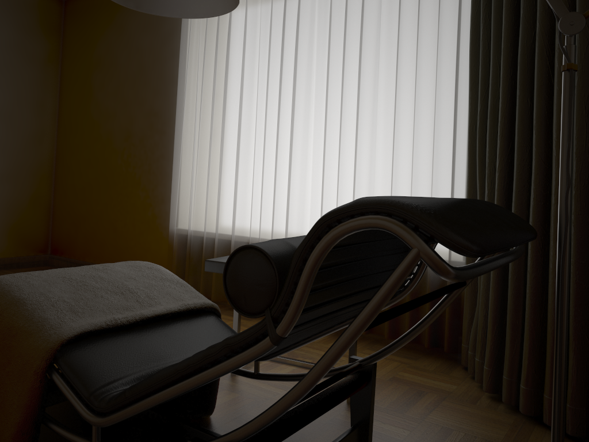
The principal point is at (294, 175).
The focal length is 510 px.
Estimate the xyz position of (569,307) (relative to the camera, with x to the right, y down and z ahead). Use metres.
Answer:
(0.96, 0.46, 1.77)

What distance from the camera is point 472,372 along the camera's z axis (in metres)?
2.23

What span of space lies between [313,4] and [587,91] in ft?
5.77

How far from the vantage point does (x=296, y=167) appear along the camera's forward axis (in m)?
3.05

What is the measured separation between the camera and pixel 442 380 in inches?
87.2

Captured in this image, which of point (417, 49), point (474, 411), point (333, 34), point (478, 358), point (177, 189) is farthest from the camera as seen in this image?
point (177, 189)

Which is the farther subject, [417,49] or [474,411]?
[417,49]

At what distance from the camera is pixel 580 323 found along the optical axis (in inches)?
66.9

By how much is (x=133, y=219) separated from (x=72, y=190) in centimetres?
89

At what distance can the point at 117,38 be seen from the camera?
14.0 feet

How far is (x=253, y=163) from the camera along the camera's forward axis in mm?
3297

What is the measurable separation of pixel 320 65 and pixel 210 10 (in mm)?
1244

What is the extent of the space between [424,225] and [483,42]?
1.82 m

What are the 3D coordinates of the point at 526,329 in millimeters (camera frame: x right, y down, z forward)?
(853, 568, 1873)

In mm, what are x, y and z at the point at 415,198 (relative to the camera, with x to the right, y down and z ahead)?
(196, 37, 824)

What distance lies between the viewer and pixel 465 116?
2.50 metres

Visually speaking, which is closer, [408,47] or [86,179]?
[408,47]

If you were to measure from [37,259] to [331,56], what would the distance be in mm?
3356

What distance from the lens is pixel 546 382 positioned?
5.87 feet

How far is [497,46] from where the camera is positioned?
2.17m

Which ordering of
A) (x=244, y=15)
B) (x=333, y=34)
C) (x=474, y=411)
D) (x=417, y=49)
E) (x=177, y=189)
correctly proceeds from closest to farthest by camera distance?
1. (x=474, y=411)
2. (x=417, y=49)
3. (x=333, y=34)
4. (x=244, y=15)
5. (x=177, y=189)

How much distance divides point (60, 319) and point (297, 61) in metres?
2.15

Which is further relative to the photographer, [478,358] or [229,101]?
[229,101]
